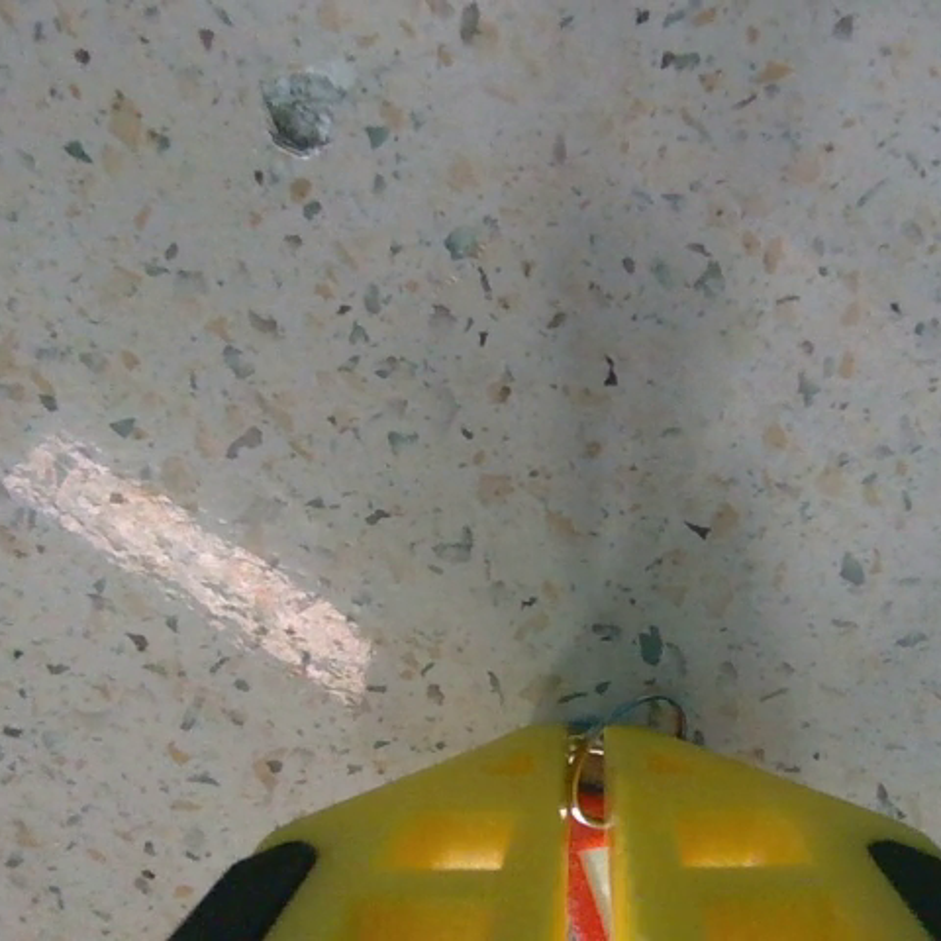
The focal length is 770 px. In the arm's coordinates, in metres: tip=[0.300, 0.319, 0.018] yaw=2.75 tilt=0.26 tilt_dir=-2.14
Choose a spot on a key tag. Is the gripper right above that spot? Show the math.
Key tag: pixel (583, 887)
Spot straight below the gripper: (584, 737)
Error right in the image ≈ 0.000 m
Error up in the image ≈ -0.021 m
Image right, in the arm's axes = (cos(yaw), sin(yaw)) = (cos(2.75), sin(2.75)) = (-0.924, 0.382)
Image up, in the arm's axes = (-sin(yaw), cos(yaw)) = (-0.382, -0.924)
Move = error right × image right + error up × image up = 0.000 × (-0.924, 0.382) + (-0.021) × (-0.382, -0.924) = (0.008, 0.019) m
Goal = tip + move = (0.300, 0.319) + (0.008, 0.019) = (0.308, 0.338) m
Distance to move = √(0.008² + 0.019²) = 0.021 m
Lined up (within 0.02 m)? 0.021 ≥ 0.02, so no
